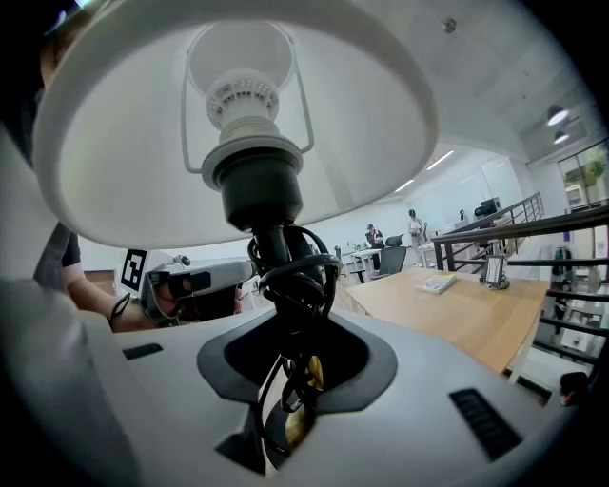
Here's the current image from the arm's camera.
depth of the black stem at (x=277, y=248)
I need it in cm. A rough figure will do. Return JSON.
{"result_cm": 8}
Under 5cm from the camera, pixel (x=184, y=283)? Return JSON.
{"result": false}
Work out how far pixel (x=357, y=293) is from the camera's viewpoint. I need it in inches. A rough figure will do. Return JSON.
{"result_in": 44}
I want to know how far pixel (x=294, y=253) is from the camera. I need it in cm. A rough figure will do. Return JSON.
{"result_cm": 9}
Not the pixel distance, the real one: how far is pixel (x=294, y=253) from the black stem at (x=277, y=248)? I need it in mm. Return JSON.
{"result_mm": 14}
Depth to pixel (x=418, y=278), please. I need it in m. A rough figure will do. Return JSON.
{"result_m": 0.98}
